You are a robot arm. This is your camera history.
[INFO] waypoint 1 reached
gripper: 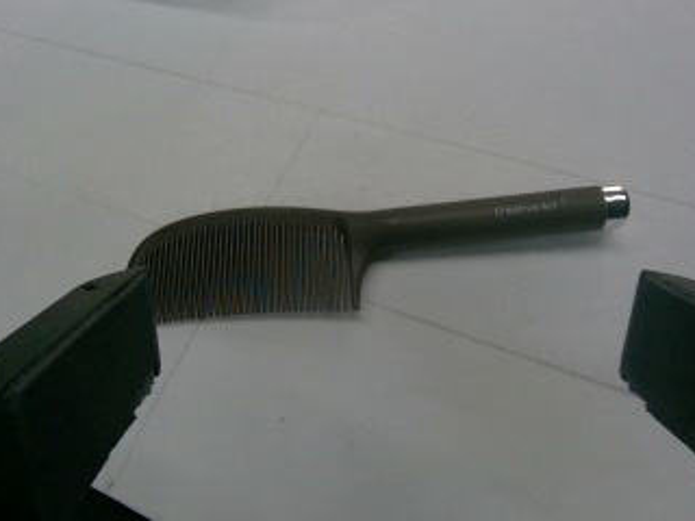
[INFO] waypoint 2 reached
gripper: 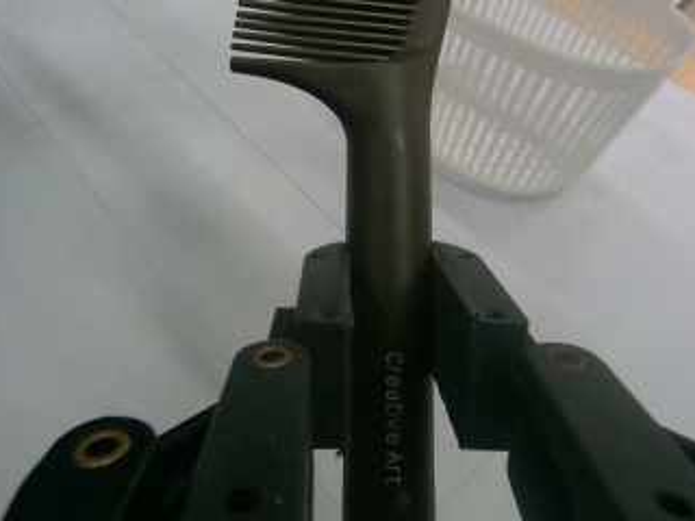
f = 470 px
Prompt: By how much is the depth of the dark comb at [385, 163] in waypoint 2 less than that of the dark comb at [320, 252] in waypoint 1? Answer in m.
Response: 0.118m.

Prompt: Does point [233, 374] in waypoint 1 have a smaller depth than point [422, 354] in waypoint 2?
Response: Nope.

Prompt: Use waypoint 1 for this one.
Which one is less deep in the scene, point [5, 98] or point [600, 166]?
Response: Point [600, 166].

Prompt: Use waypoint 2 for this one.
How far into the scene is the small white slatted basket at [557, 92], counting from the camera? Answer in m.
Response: 0.216m.

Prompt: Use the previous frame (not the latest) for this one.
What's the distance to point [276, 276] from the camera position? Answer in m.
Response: 0.205m.

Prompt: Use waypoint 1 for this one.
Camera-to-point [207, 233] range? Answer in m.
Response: 0.216m.

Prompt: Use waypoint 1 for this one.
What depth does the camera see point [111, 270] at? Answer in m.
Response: 0.221m.

